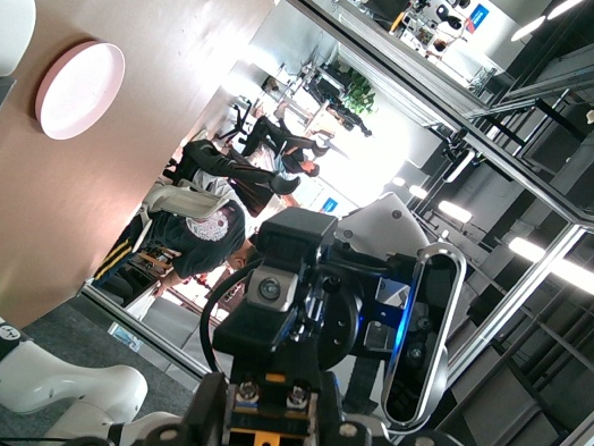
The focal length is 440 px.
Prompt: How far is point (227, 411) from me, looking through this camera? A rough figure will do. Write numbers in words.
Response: fifteen centimetres

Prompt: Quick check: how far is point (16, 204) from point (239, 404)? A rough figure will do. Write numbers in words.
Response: eighty-three centimetres

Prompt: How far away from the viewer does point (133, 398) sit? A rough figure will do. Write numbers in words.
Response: eighty-six centimetres

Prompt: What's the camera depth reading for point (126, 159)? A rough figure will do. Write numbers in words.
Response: one hundred thirteen centimetres

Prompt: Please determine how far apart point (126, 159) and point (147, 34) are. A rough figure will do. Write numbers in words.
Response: thirty-nine centimetres

